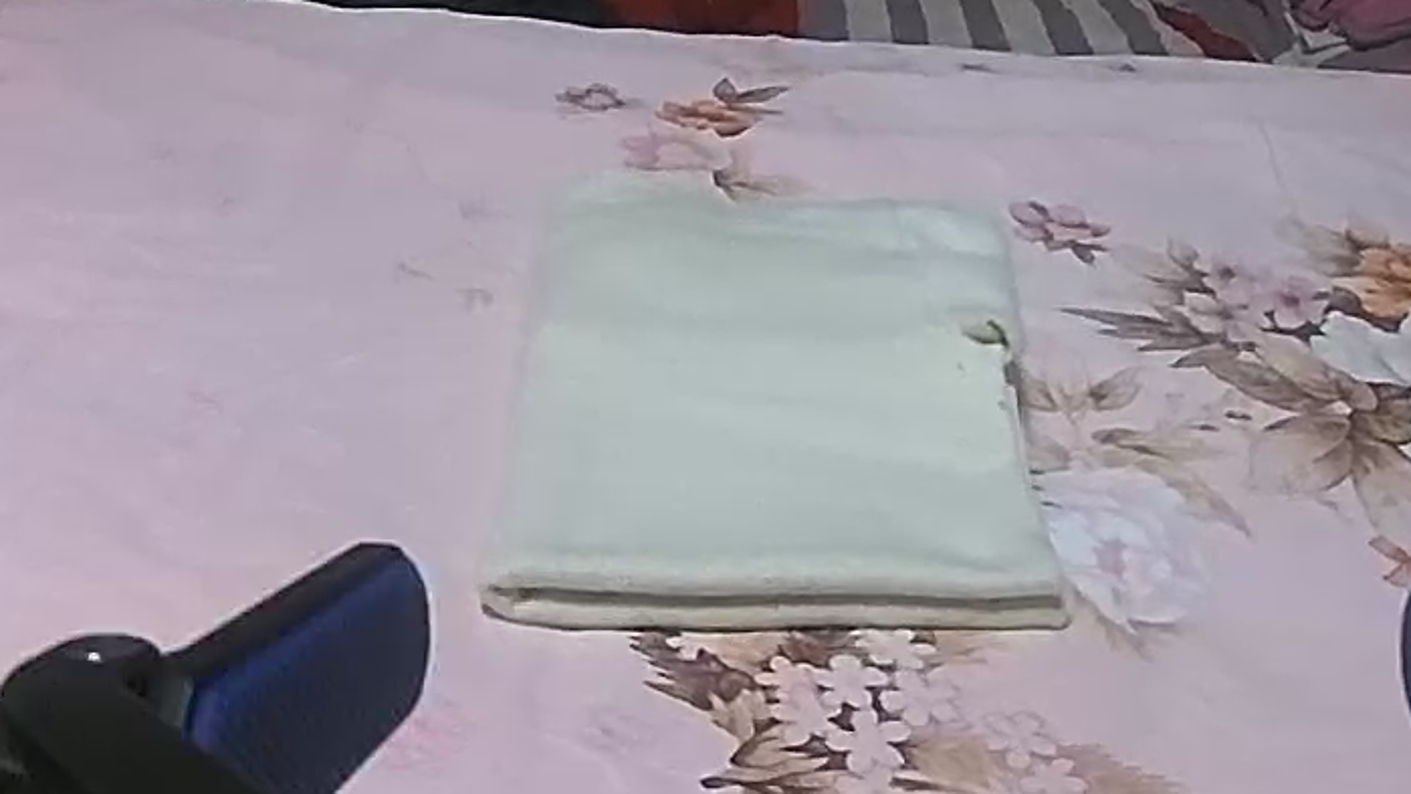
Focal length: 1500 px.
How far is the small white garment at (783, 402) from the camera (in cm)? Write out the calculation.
Physical size ≈ 16.6 cm
Edge pixels: (517, 402), (1014, 402)
Apparent size = 1014 - 517 = 497 px
Distance = focal length × physical size / apparent size = 1500 × 16.6 / 497 = 50.1 cm
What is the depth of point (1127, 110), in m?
0.899
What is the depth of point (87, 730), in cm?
7.8
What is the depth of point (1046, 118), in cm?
87.7
